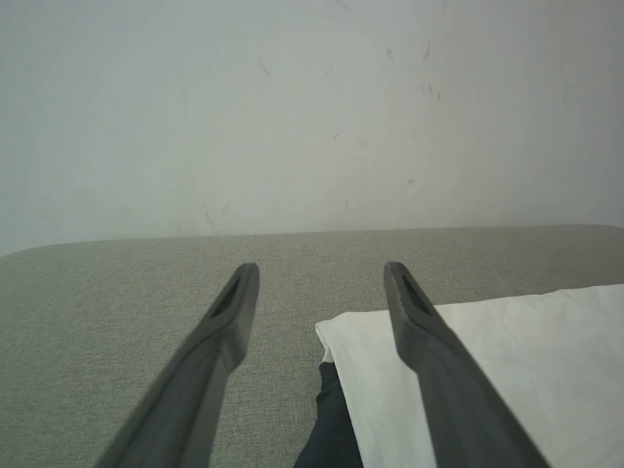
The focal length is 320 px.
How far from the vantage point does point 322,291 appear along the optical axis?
0.337 metres

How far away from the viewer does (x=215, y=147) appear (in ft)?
1.829

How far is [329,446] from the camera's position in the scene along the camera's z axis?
195 mm

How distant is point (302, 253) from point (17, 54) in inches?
19.98

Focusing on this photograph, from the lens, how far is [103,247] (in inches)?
17.86

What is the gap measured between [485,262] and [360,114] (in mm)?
320

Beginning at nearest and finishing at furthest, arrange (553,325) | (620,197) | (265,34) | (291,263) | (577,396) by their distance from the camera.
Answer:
(577,396)
(553,325)
(291,263)
(265,34)
(620,197)

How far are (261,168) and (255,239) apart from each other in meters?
0.175

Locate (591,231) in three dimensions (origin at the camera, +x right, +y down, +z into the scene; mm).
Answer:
(486, -3, 522)

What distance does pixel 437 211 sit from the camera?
0.657 meters

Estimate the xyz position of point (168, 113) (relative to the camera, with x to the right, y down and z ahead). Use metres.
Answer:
(-0.230, -0.193, 0.525)

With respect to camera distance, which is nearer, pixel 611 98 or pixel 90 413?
pixel 90 413

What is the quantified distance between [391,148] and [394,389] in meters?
0.458

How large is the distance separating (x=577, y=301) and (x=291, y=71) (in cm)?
49.2

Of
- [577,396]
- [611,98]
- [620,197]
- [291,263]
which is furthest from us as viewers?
[620,197]

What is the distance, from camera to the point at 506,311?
29.9cm

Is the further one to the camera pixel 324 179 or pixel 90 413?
pixel 324 179

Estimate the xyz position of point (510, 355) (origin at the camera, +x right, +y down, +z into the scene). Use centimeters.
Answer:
(16.2, 10.0, 25.4)

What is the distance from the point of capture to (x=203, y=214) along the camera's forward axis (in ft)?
2.011

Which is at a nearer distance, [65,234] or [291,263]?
[291,263]

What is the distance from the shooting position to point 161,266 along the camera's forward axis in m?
0.393

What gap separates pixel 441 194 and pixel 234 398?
0.552 m

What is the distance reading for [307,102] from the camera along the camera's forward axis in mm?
534
